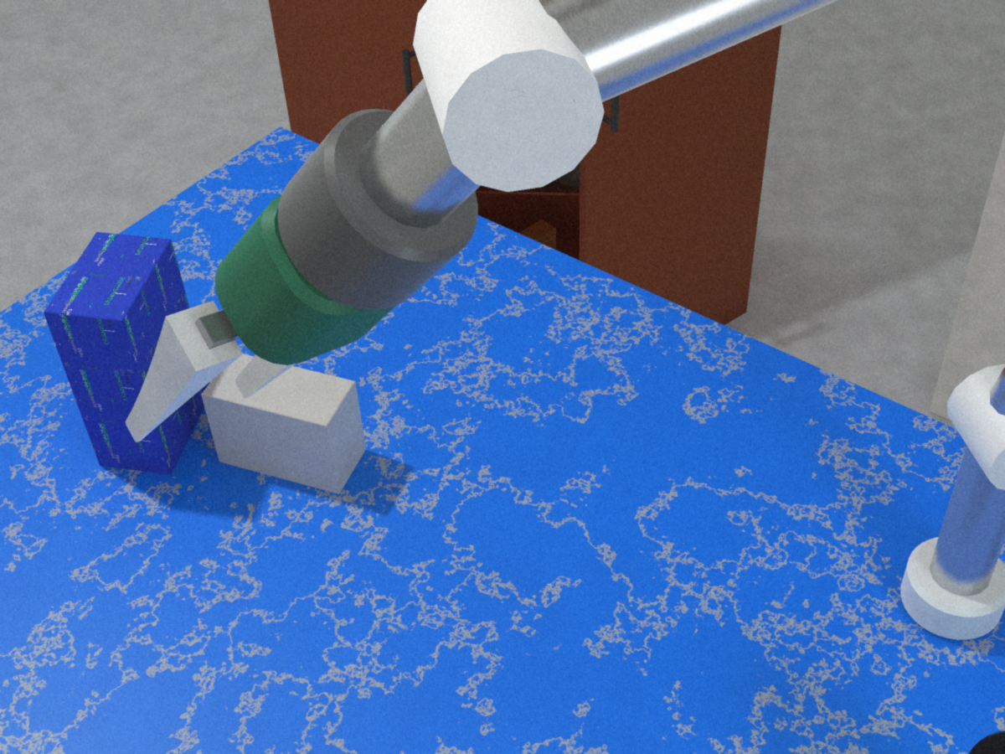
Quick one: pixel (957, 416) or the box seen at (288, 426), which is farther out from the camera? the box seen at (288, 426)
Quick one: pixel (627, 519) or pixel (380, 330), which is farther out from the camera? pixel (380, 330)
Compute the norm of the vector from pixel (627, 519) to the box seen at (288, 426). 27.2 cm
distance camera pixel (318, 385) 104.0 cm
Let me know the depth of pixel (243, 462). 108.2 cm
